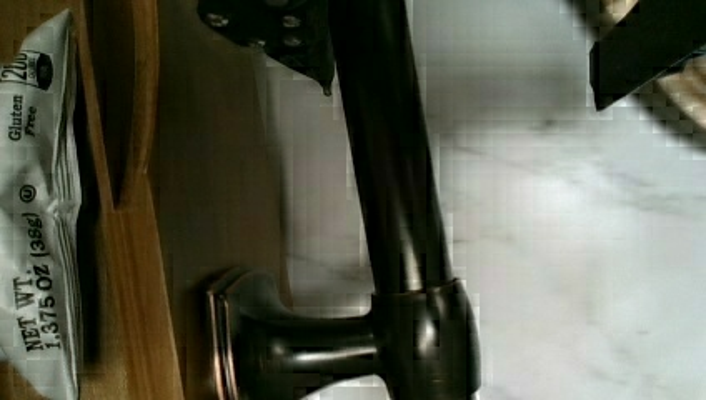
How far is the surface at column 457, row 259 to the surface at column 493, row 124 in m? Tell me briefly. Close to 0.058 meters.
How far is the surface at column 545, row 327 to the surface at column 551, row 114 in m? Tell me briefly. Close to 0.086 meters.
How far is the surface at column 536, row 219 to the surface at column 650, row 317 in m? Tell me briefly. Close to 0.057 meters.
For this image, determine the depth of the surface at column 536, row 219. Report lengths in m. Tell me briefly. 0.209 meters, roughly.
does the surface at column 457, row 259 exceed 0.52 meters in distance from the camera
Write 1 for yes and 0 for no. 0
Depth of the surface at column 551, row 114 from the viewer in m? Tell me briefly. Roughly 0.209 meters.
distance camera the surface at column 493, row 124
Report lengths in m. Tell me briefly. Approximately 0.211 meters.
